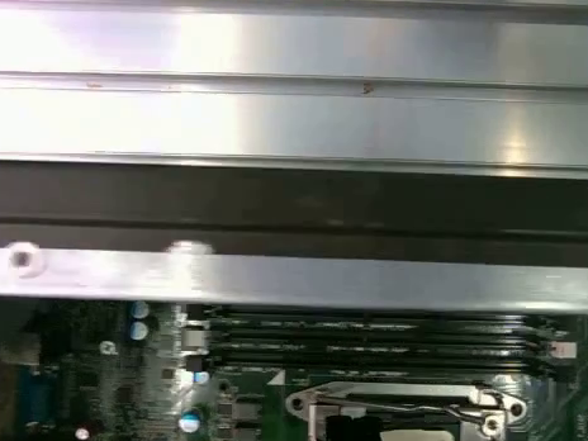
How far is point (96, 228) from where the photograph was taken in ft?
0.23

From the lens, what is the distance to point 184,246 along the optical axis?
0.227 ft

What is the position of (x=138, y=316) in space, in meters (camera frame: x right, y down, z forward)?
(-0.064, 0.040, 0.211)

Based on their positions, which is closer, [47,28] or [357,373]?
[357,373]

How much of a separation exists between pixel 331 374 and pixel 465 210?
0.524ft

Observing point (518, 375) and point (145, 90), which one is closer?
point (518, 375)

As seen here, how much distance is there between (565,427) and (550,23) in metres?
0.19

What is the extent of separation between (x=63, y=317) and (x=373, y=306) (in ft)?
0.62

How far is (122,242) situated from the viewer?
7.0 centimetres

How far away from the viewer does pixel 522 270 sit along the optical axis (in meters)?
0.07

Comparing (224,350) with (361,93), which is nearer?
(224,350)

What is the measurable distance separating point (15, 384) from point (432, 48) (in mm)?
239

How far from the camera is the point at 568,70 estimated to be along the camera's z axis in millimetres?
243

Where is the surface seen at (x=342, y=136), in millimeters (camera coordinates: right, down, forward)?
(24, -41, 250)

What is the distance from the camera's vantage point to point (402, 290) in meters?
0.07

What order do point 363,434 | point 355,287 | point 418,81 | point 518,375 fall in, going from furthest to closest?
point 418,81
point 518,375
point 363,434
point 355,287

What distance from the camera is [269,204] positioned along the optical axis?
0.224ft

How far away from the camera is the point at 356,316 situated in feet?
0.68

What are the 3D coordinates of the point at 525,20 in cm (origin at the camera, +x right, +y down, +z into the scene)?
(11.4, -9.9, 24.6)

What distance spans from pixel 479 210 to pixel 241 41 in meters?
0.21

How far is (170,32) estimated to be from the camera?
252 mm

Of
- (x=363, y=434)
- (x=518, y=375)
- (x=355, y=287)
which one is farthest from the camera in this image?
(x=518, y=375)
